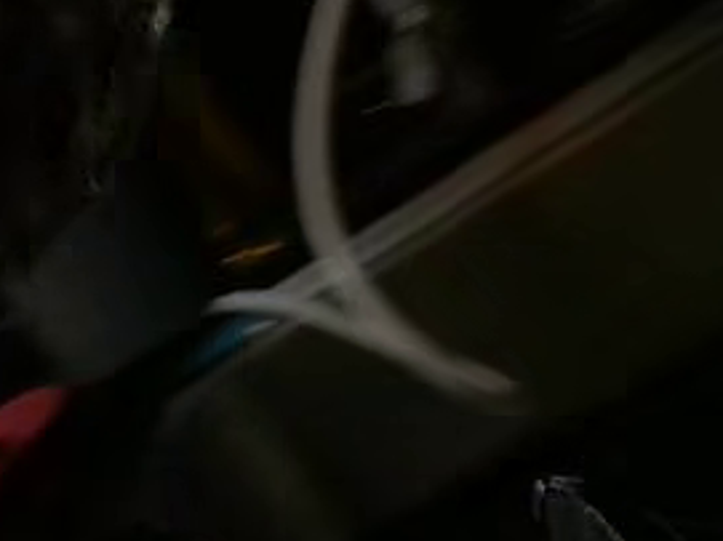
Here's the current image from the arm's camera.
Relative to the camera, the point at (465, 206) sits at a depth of 59.5 cm.
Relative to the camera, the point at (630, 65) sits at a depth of 59.3 cm.
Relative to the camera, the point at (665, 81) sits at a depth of 58.5 cm.
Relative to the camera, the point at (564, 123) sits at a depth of 59.4 cm.
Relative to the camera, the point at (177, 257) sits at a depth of 64.3 cm.
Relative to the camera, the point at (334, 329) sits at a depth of 61.2 cm.
